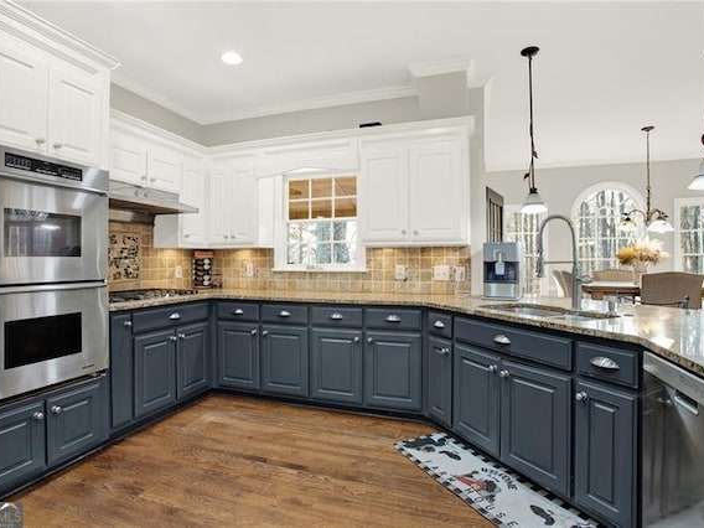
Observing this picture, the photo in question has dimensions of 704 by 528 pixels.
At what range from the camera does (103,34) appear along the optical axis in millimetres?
2897

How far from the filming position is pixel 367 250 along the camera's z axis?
3.92 m

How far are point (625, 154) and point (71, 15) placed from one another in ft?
24.9

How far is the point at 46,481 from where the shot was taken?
88.1 inches

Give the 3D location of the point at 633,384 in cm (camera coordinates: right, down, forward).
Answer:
(115, 49, 172)

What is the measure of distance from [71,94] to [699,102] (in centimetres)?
576

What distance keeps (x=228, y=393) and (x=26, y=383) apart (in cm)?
177

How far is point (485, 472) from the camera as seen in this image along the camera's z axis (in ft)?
7.82

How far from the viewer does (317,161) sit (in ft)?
12.5

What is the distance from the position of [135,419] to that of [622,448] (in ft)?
9.49

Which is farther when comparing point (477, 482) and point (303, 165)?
point (303, 165)

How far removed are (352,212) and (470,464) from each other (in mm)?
2433

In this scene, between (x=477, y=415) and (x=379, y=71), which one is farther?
(x=379, y=71)

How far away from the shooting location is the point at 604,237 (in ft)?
24.3

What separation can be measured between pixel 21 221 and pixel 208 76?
2.06 metres

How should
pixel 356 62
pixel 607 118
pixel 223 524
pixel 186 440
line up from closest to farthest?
1. pixel 223 524
2. pixel 186 440
3. pixel 356 62
4. pixel 607 118

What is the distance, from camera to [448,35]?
9.79 ft

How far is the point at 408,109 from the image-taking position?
378 cm

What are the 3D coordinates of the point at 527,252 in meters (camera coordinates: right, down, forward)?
(3.26, -0.22, 7.78)

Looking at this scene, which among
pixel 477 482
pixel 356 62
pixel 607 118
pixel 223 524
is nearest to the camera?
pixel 223 524

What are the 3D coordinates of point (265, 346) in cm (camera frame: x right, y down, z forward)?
(-73, 70, 349)

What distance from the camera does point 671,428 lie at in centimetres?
154
